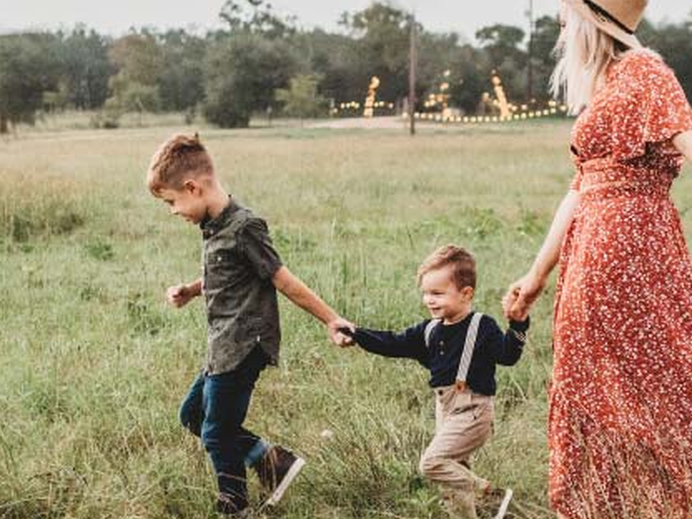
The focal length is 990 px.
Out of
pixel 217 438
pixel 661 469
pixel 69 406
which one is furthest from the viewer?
pixel 69 406

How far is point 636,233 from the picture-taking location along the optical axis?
3353mm

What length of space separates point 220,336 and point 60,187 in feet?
31.7

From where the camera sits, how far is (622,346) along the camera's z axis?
3382mm

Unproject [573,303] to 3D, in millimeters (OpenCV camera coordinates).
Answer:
(806, 157, 3457)

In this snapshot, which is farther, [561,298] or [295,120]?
[295,120]

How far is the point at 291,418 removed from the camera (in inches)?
194

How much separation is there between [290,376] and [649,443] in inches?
99.8

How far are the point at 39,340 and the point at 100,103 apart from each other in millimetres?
49372

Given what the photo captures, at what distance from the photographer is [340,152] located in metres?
26.8

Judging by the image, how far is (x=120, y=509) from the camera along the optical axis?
3684mm

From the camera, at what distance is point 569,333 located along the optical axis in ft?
11.4

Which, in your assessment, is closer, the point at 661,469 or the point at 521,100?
the point at 661,469

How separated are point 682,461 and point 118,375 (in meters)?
3.17

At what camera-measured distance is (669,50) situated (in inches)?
2707

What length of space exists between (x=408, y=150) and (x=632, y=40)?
25856 millimetres

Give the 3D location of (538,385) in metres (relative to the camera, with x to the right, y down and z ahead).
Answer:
(1.11, 0.72, 5.62)

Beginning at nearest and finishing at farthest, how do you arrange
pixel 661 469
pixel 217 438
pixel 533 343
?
pixel 661 469
pixel 217 438
pixel 533 343

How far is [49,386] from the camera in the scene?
525 centimetres

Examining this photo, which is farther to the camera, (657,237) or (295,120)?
(295,120)

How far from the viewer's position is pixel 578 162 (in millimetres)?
3501

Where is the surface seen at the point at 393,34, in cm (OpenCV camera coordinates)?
(345, -1602, 7075)

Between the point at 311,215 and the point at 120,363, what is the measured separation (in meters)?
7.87
